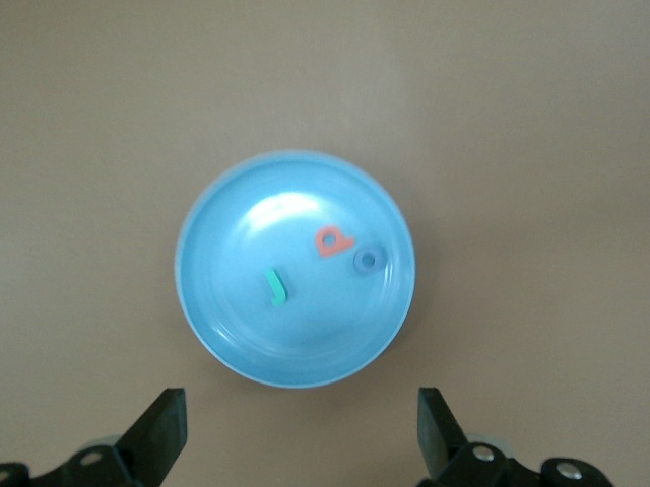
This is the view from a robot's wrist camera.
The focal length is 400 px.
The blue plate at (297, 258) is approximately 7.7 in in width.
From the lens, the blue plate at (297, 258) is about 13.5 in away.
